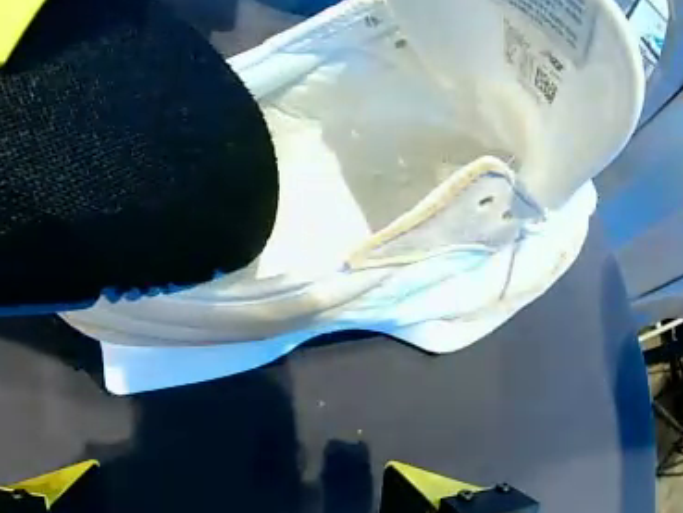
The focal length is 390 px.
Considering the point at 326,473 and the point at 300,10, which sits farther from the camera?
the point at 300,10

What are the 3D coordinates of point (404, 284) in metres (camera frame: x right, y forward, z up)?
(0.017, 0.104, -0.007)

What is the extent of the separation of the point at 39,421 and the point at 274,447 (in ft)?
0.351

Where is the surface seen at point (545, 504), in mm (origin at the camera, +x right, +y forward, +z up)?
(135, 180, -137)

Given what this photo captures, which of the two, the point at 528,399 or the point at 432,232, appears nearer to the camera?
the point at 432,232

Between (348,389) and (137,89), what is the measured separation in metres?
0.148

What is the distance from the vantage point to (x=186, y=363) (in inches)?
5.60

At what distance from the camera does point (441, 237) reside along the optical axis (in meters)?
0.096

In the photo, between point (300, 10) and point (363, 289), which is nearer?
point (363, 289)

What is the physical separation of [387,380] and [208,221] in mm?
129

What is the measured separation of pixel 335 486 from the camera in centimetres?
15.1

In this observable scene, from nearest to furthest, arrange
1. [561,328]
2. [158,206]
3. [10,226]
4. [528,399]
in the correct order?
1. [10,226]
2. [158,206]
3. [528,399]
4. [561,328]

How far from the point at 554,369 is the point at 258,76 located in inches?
8.97

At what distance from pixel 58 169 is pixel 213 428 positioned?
0.426ft

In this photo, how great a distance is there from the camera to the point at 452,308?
0.484 ft

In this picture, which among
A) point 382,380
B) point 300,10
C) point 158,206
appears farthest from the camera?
point 300,10

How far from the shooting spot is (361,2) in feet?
0.337

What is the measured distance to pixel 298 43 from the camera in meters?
0.115

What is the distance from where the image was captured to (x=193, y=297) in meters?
0.086

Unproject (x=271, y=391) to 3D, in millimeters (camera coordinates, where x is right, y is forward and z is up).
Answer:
(-29, 160, -58)

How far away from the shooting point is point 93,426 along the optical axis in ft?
0.422

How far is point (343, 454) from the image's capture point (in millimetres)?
158

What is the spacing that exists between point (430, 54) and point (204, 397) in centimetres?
16.0
